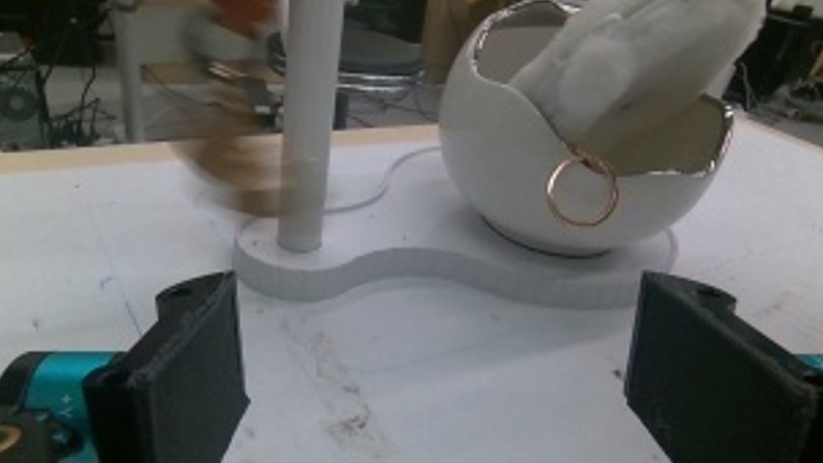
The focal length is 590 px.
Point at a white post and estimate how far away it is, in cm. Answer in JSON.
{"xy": [306, 230], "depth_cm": 26.4}
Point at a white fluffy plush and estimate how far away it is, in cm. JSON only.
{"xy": [655, 36], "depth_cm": 21.9}
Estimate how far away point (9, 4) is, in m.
2.146
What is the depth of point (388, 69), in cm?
109.3
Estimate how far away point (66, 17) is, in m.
2.220
